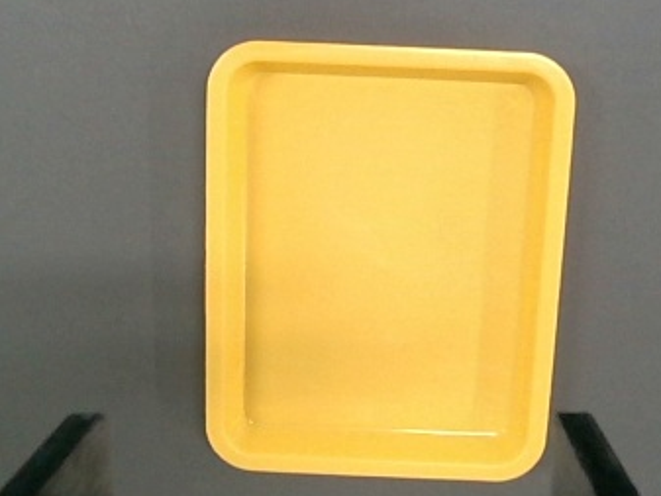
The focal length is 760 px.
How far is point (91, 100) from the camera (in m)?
0.578
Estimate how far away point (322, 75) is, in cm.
56.9
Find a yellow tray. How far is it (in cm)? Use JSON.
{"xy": [389, 181], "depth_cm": 58.1}
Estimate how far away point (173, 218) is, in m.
0.591
